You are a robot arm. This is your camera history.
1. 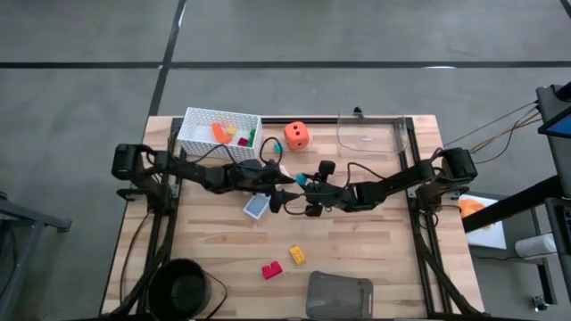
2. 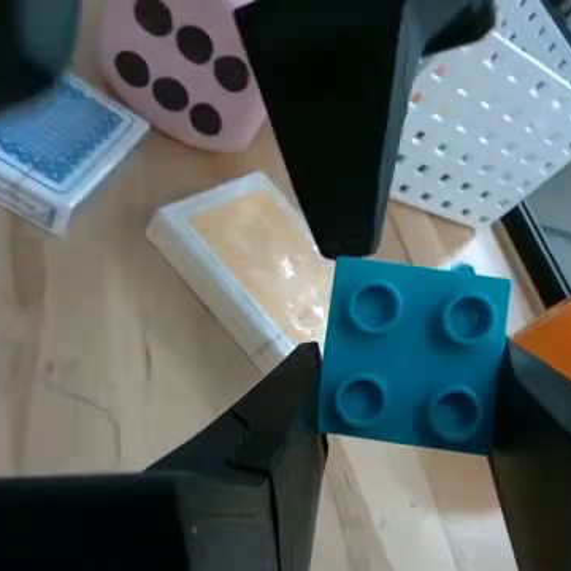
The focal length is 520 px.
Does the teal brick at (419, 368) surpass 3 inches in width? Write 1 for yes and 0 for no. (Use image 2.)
0
